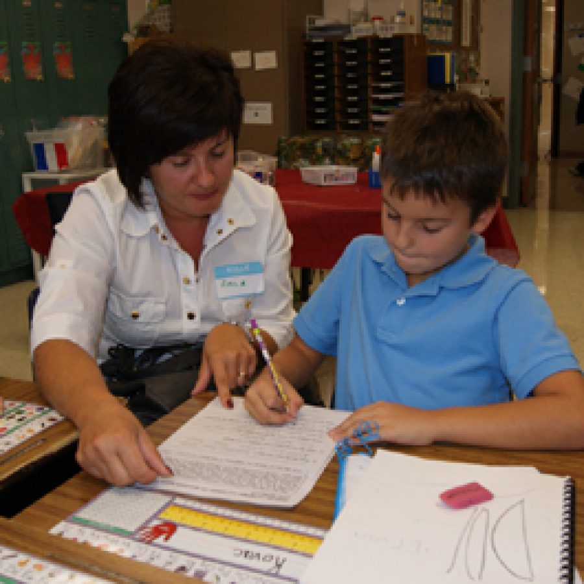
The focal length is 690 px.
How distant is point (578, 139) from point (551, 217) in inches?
210

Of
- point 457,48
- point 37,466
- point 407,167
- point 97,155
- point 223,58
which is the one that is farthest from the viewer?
point 457,48

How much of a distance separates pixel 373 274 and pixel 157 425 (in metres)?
0.46

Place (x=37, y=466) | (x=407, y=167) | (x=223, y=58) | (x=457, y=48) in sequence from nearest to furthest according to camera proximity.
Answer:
(x=37, y=466) → (x=407, y=167) → (x=223, y=58) → (x=457, y=48)

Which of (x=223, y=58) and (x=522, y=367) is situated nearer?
(x=522, y=367)

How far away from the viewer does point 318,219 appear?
2.74 meters

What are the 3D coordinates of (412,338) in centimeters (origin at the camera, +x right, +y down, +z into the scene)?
(20, 8, 114)

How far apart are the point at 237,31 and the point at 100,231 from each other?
4549 mm

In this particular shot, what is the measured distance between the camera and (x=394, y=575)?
637 millimetres

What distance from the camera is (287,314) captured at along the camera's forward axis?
5.30 ft

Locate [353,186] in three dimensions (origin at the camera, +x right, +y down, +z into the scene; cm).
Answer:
(28, -49, 322)

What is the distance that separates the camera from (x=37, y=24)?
4629 millimetres

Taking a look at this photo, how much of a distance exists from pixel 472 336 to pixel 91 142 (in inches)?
161

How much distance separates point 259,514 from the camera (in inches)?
30.6

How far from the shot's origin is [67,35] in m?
4.86

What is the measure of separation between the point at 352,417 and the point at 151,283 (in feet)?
2.21

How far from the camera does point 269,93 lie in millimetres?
5547

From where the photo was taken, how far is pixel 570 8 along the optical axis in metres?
9.88

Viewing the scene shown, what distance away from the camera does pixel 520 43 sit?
663cm

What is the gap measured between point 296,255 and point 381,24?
305 cm

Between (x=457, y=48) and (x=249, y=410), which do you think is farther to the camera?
(x=457, y=48)

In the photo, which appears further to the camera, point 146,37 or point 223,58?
point 146,37

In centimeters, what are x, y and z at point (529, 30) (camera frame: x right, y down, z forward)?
(226, -249, 660)
